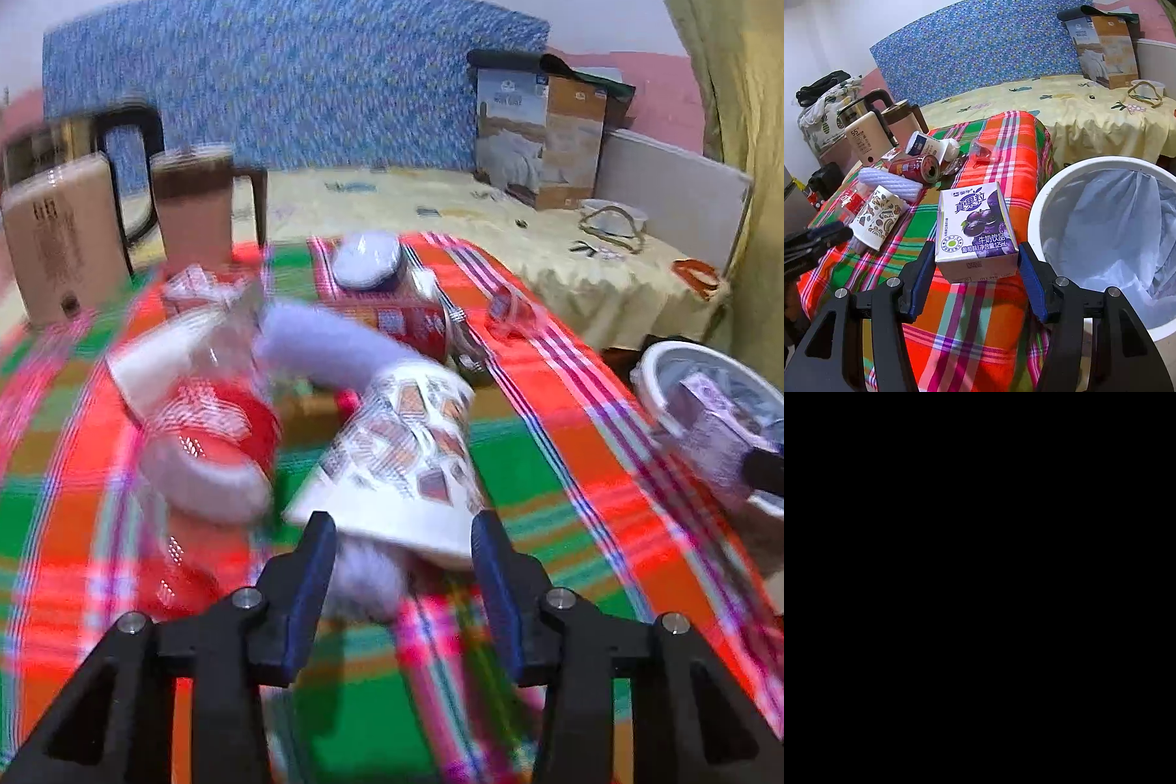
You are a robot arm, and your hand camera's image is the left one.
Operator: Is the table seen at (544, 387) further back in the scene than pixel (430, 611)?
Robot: yes
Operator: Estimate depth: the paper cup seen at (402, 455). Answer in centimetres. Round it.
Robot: It's 15 centimetres away.
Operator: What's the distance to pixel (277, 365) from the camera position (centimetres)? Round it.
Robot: About 18 centimetres.
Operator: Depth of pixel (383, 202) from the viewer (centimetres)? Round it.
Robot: 101 centimetres, roughly.
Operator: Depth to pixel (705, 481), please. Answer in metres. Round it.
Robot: I'd say 0.16 metres.
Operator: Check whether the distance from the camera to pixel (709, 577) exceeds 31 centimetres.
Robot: no
